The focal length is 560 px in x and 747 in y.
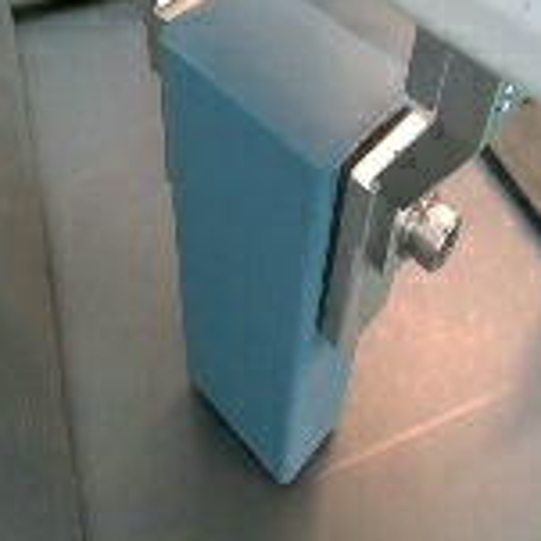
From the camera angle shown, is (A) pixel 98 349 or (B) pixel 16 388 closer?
(B) pixel 16 388

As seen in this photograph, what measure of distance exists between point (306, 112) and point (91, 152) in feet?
0.589

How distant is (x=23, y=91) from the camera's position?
0.290 metres

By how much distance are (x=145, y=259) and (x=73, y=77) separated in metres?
0.109

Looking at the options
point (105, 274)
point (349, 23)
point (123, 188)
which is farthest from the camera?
point (349, 23)

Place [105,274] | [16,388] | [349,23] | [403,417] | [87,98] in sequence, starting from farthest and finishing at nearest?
[349,23] > [87,98] > [105,274] > [403,417] > [16,388]

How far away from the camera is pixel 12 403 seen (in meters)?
0.169

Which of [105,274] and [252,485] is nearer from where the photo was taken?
[252,485]

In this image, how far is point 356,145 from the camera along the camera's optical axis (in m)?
0.111

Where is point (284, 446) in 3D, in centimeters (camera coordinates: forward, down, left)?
(17.0, 4.1, -0.4)

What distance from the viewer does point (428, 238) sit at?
0.108 m

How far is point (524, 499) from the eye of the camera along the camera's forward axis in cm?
19.1

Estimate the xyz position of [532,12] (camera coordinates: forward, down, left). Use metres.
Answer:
(0.067, -0.022, -0.029)

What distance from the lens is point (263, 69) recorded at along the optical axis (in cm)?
12.2

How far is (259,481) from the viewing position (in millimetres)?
187

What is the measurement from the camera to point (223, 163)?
5.09 inches

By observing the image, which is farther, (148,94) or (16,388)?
(148,94)

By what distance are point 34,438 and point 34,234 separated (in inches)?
3.03

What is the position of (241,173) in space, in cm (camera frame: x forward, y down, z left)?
(12.5, -1.6, 0.6)

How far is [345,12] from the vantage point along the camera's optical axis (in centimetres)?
34.4

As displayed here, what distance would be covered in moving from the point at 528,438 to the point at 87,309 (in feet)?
0.556

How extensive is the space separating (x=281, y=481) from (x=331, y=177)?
0.335 feet

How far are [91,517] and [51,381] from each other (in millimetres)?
38
